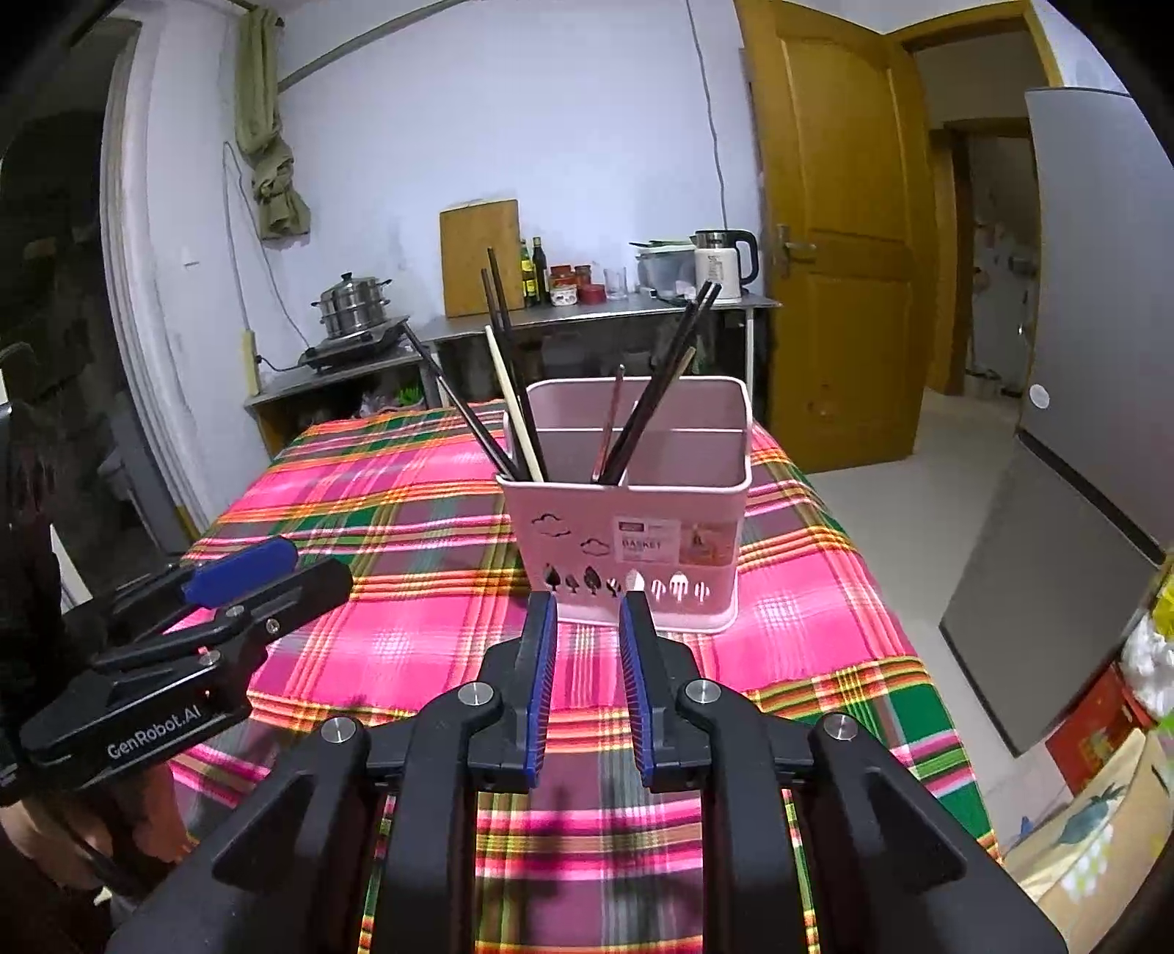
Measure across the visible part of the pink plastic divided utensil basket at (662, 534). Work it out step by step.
True span ≈ 13.7 cm
Opposite edges: (502, 490), (745, 506)
Apparent span = sqrt((745 - 502)^2 + (506 - 490)^2) = 244 px
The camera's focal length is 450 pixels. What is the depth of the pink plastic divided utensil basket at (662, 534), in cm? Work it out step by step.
Distance = focal length * true span / apparent span = 450 * 13.7 / 244 = 25.3 cm
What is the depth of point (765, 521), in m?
0.36
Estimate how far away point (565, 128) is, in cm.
129.6
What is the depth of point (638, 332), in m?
1.63
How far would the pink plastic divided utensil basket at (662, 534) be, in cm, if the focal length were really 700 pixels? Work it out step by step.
Distance = focal length * true span / apparent span = 700 * 13.7 / 244 = 39.3 cm
